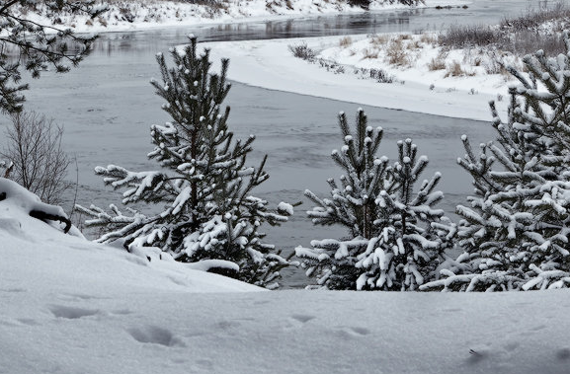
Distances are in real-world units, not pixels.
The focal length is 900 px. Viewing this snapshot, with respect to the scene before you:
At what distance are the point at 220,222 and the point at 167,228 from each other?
2.05ft

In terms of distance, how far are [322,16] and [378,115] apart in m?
32.0

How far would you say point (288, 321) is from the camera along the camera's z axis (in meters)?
3.60

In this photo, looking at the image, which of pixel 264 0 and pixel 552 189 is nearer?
pixel 552 189

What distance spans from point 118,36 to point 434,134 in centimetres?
2282

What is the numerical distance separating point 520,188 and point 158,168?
8.53m

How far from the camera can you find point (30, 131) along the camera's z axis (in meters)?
14.6

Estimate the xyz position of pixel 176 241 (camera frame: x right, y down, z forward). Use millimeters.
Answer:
(-1175, 586, 9615)

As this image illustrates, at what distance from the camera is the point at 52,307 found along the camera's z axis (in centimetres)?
371

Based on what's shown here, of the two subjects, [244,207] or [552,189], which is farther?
[244,207]

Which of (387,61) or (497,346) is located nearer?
(497,346)

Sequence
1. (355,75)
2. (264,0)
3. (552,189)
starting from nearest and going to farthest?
(552,189) < (355,75) < (264,0)

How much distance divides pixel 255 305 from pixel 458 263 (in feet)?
14.9

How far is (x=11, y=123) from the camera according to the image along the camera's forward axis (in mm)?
18611

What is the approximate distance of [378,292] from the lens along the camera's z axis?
411cm

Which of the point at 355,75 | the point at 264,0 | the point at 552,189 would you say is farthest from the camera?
the point at 264,0

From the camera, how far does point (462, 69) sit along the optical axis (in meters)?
26.2

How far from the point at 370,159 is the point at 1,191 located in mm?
3592

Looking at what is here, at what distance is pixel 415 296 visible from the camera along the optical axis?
13.1ft

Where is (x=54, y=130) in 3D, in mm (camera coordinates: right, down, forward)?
(-4503, -1104, 17234)

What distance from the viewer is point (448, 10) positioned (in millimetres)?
50130

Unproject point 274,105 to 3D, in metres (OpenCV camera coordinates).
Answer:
(-0.28, -2.00, 21.91)

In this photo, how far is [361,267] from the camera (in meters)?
8.33
